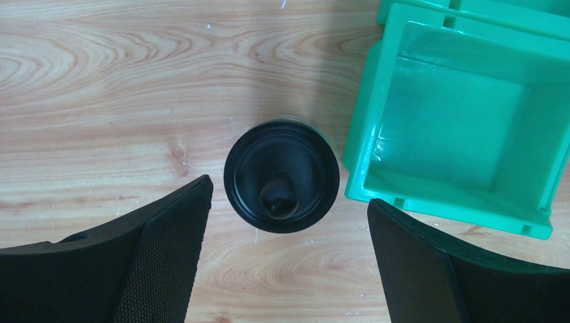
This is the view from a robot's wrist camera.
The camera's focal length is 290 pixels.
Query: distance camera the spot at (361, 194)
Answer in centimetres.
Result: Approximately 18.4 centimetres.
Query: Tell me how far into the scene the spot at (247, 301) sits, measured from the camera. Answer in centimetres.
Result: About 29.0 centimetres.
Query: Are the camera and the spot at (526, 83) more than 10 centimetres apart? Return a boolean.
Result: True
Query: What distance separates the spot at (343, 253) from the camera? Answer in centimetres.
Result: Close to 27.9 centimetres.
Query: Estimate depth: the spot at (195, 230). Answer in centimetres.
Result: It's about 12.4 centimetres away.
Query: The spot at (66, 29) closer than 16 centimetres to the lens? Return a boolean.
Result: False
